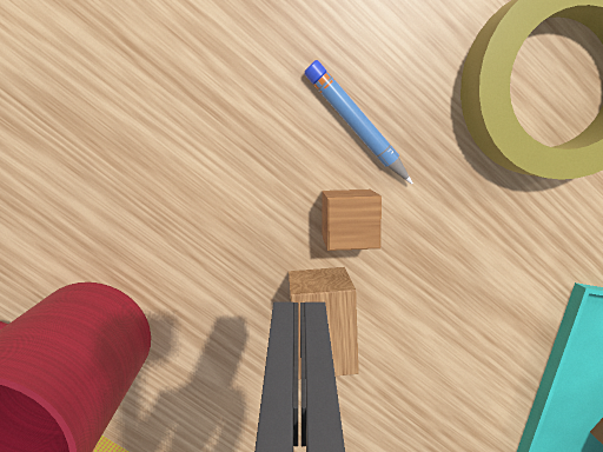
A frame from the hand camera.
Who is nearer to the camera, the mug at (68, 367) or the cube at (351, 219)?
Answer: mug
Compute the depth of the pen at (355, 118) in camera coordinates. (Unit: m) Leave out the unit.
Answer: 0.239
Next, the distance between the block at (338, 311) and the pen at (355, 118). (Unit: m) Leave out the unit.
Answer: 0.111
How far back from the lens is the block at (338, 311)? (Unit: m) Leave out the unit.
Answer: 0.232
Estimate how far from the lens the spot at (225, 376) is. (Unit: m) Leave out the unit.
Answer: 0.283
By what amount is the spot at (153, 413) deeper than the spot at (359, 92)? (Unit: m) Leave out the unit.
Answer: 0.040
